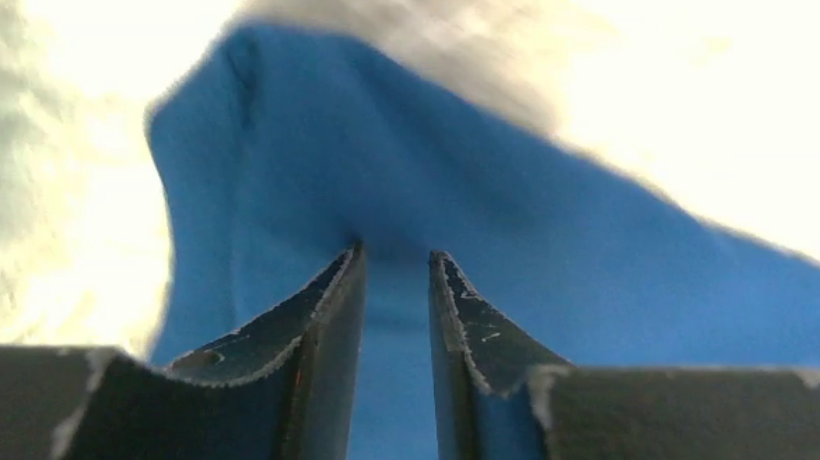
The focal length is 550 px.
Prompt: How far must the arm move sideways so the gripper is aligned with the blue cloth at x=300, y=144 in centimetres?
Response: left by 2.6

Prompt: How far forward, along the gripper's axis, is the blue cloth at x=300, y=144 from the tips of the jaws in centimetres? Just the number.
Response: 2.3

